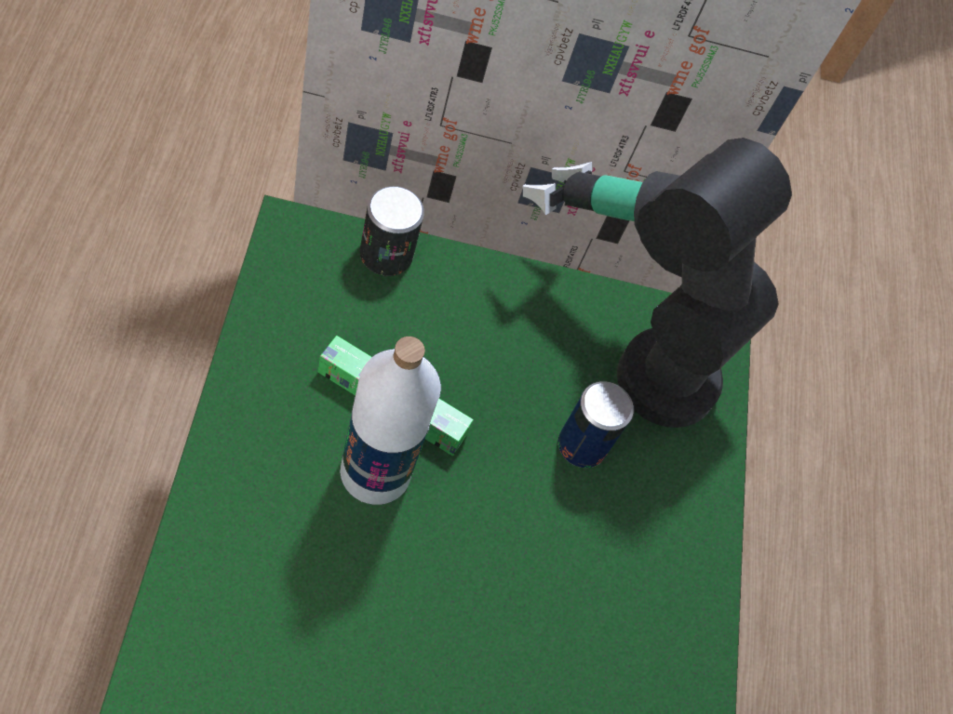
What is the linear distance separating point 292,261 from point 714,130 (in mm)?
695

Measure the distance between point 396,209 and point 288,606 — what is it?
519mm

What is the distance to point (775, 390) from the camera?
7.761 feet

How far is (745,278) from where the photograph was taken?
134.5 cm

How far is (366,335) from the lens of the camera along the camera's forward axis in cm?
153.0

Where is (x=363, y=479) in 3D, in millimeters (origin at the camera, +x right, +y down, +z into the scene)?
(-133, 144, 1362)

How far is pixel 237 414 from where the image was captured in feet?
4.73

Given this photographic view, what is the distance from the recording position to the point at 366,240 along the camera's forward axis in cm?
153.6

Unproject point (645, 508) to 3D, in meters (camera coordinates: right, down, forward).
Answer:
(0.216, 0.193, 1.484)

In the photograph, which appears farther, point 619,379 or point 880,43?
point 880,43

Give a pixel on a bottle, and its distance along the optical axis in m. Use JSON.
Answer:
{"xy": [389, 422], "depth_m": 1.221}

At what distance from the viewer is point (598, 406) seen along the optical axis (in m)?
1.40

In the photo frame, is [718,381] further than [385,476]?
Yes

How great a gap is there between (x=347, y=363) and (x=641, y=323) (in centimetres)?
43.0

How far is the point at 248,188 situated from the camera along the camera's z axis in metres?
2.37

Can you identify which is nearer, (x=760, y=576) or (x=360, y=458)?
(x=360, y=458)

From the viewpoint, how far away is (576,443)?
144.8 centimetres

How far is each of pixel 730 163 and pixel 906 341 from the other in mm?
1391
